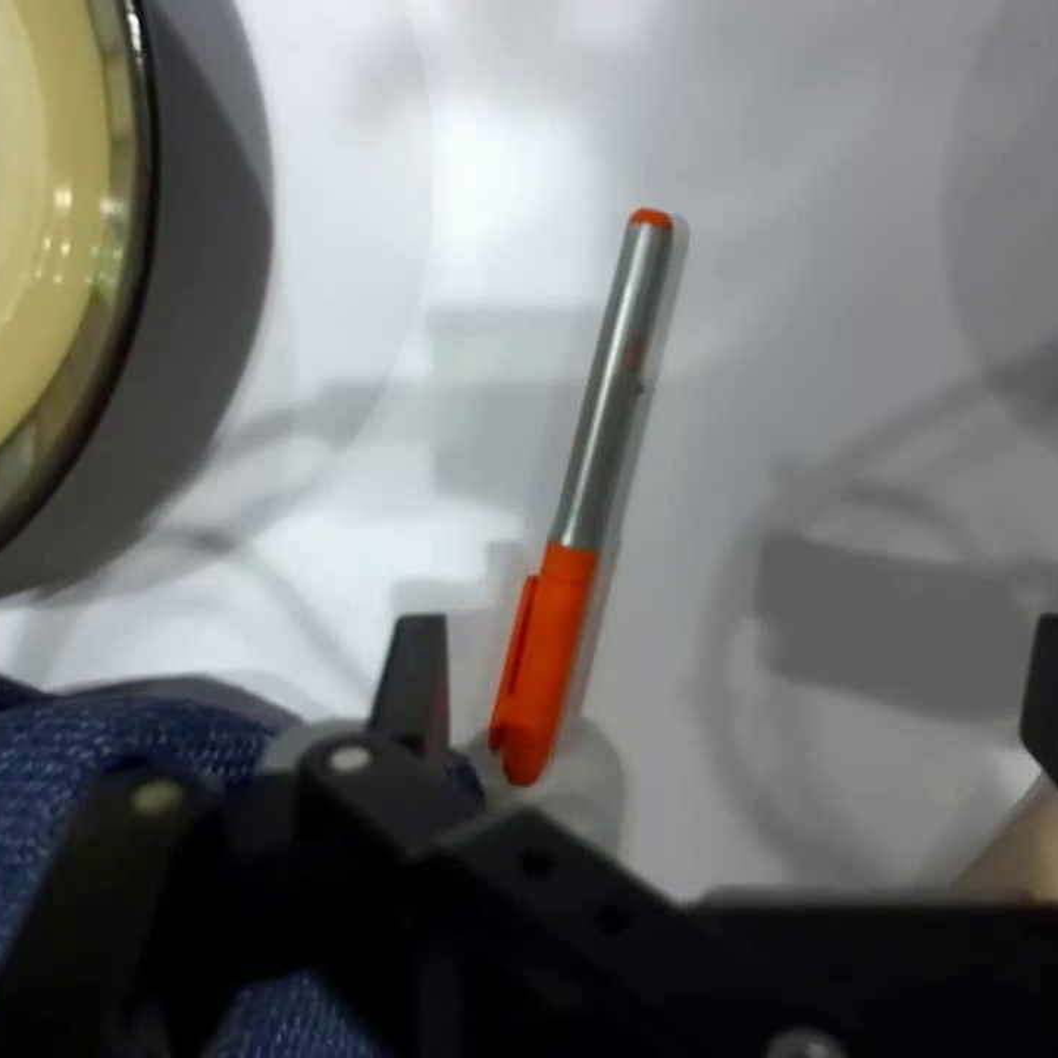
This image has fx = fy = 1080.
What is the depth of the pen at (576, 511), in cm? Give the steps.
Actual span: about 14.0 cm
Opposite edges: (511, 782), (650, 209)
Span in the image = sqrt((650 - 511)^2 + (782 - 209)^2) = 590 px
Depth = focal length * actual span / span in the image = 1080 * 14.0 / 590 = 25.6 cm
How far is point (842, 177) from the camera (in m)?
0.24
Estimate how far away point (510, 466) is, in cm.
25.5
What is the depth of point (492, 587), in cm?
26.5
